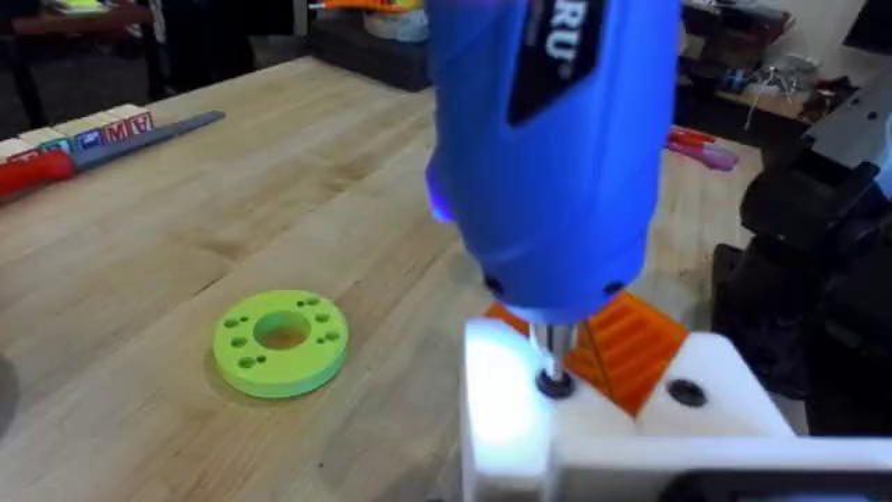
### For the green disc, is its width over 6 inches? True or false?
false

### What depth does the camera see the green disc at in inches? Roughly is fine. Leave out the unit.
14

